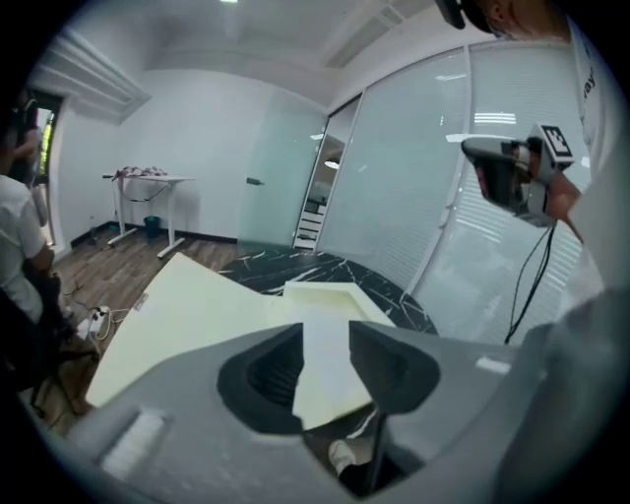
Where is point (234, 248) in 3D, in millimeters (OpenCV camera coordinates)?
(-1200, -31, 1906)

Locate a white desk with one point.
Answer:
(148, 179)

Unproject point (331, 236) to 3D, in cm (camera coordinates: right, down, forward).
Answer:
(9.4, -12.7, 132.6)

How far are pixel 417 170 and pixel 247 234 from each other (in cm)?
199.3

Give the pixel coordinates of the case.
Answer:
[329,343]

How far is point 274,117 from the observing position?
1439 mm

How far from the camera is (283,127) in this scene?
1546 millimetres

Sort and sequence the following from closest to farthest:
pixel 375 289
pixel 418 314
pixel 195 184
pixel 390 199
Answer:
pixel 418 314 < pixel 375 289 < pixel 390 199 < pixel 195 184

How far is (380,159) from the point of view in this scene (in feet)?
2.861

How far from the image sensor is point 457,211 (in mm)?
476

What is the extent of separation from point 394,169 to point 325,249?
0.870 metres

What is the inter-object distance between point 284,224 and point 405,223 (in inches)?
68.38

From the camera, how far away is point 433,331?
1.306 feet

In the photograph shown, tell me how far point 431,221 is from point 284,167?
1.825 metres

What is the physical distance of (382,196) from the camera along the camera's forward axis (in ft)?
2.785

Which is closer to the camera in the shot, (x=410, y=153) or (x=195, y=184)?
(x=410, y=153)

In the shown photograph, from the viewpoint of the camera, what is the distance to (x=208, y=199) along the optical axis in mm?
1635

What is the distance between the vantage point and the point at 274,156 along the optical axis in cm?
165.9

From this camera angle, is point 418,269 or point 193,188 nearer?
point 418,269
